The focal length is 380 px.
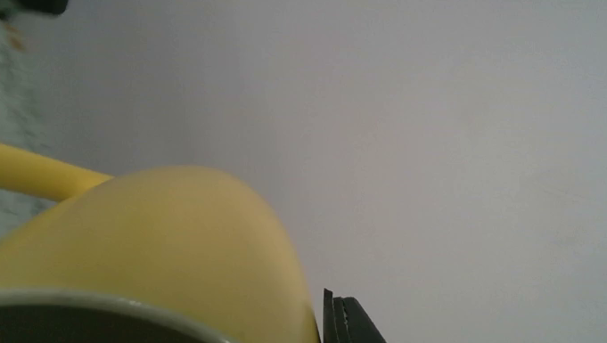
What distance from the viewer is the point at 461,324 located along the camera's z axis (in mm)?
486

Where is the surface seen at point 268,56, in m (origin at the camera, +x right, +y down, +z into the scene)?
(-0.054, -0.176, 0.593)

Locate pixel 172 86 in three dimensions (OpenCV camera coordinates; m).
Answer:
(-0.213, -0.137, 0.625)

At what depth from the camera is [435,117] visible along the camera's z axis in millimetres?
525

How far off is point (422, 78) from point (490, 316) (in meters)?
0.327

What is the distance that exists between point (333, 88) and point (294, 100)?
2.39 inches

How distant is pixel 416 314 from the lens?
1.639 feet

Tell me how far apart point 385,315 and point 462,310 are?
99 millimetres

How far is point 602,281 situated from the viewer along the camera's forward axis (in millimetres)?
454

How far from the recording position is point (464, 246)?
496 mm

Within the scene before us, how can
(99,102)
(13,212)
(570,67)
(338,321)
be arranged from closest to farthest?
1. (338,321)
2. (570,67)
3. (13,212)
4. (99,102)

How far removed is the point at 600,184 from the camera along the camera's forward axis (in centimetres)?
46.6

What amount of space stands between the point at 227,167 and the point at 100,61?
306 mm

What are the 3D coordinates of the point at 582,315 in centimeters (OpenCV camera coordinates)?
(34.0, 17.6, 45.5)

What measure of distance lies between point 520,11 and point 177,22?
51.4cm

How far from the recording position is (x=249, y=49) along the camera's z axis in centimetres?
60.2

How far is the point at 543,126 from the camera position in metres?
0.490

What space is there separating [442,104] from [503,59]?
98 millimetres

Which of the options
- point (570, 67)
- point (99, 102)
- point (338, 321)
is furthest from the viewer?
point (99, 102)

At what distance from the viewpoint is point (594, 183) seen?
468 millimetres

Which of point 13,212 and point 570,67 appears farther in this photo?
point 13,212

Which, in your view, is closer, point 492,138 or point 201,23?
point 492,138

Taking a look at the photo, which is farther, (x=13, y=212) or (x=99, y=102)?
(x=99, y=102)
